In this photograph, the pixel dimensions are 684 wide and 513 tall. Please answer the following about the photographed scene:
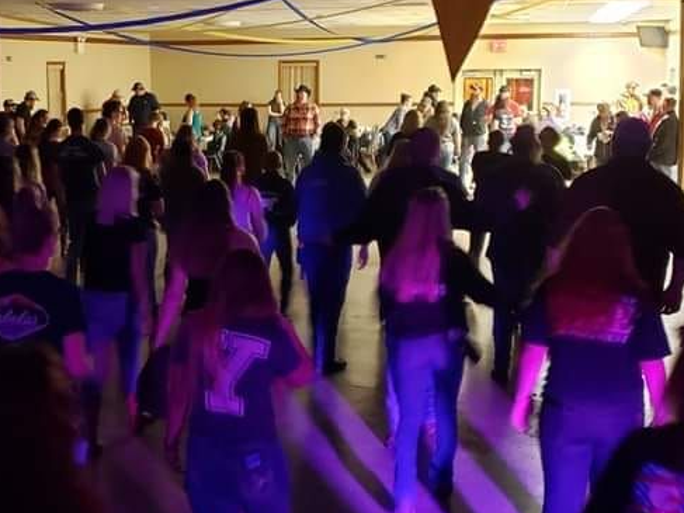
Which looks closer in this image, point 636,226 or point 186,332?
point 186,332

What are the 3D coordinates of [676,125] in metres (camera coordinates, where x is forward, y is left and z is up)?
(12.63, -3.62, 1.43)

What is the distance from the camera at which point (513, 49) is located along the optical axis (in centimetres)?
2338

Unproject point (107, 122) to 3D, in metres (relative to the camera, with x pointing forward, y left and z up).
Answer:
(8.50, 1.86, 1.06)

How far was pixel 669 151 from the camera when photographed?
12.7 m

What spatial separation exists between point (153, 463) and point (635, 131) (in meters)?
2.78

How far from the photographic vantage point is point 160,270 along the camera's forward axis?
390 inches

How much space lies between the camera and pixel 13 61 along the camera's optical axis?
670 inches

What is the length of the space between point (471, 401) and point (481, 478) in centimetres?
120

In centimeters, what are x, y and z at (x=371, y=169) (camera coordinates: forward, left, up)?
(2079, -53, 164)

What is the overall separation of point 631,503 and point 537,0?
41.0 feet

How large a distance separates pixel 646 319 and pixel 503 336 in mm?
3213

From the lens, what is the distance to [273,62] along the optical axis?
24035 millimetres

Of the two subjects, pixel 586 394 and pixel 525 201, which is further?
pixel 525 201

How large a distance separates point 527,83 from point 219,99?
6.64 m

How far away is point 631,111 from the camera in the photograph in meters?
18.0

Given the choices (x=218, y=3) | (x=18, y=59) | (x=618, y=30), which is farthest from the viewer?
(x=618, y=30)

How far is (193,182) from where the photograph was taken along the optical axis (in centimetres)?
631

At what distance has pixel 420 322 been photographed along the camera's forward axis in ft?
13.4

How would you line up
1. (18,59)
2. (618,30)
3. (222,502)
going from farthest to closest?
(618,30), (18,59), (222,502)

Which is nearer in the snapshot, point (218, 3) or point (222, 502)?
point (222, 502)

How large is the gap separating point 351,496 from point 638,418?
168cm

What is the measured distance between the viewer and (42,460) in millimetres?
1819
